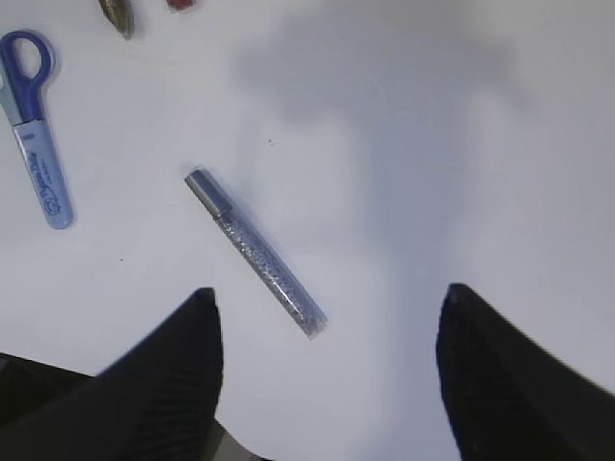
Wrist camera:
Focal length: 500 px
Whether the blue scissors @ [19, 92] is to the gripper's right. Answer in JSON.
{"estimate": false}
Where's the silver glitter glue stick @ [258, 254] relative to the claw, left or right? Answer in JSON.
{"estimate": "left"}
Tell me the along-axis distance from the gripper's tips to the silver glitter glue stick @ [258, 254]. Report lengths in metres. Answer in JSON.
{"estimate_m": 0.176}
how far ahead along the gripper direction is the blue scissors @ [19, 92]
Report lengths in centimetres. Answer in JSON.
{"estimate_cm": 21.4}
